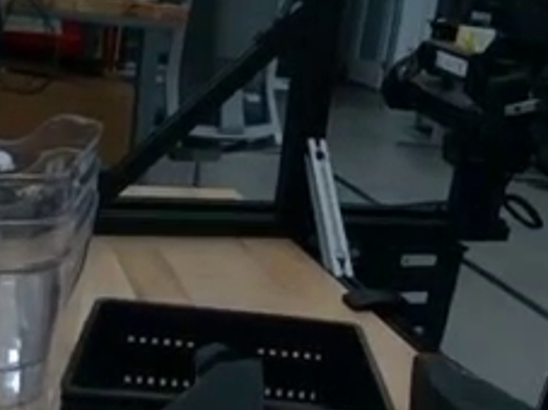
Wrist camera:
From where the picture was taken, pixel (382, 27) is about 554.8 cm away.
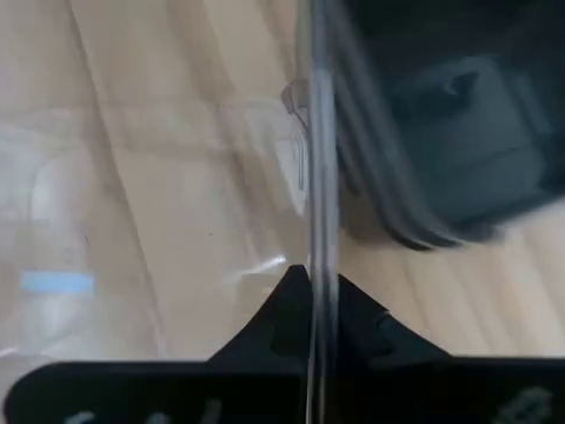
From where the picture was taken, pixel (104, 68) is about 27.1 cm away.
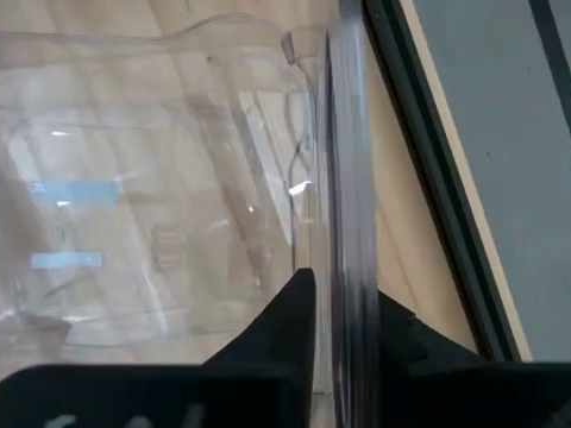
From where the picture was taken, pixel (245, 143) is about 26.6 cm away.
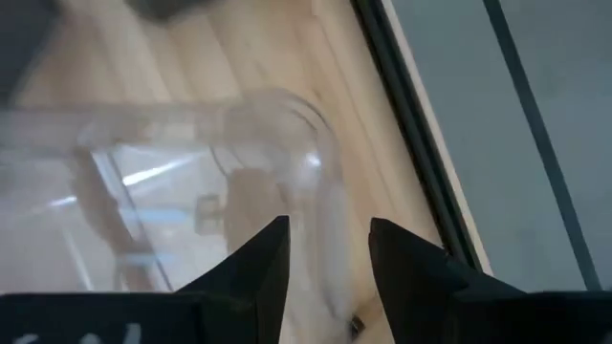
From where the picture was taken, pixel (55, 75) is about 25.9 cm away.
